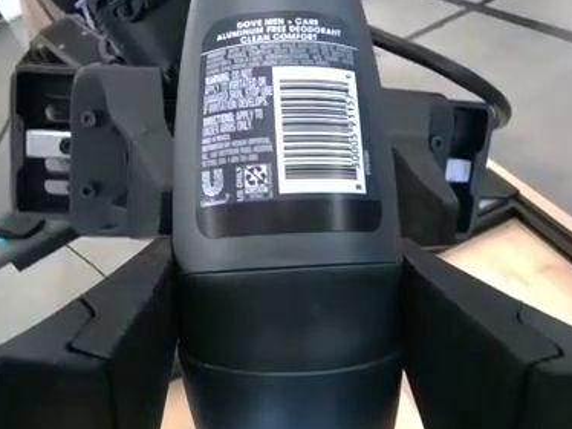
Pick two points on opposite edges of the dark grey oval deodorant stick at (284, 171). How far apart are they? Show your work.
True size ≈ 4.0 cm
Endpoints: (175, 171), (392, 171)
Size in pixels = 392 − 175 = 217 px
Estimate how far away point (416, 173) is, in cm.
13.5
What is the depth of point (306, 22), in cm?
9.1
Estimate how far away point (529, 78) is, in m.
2.184
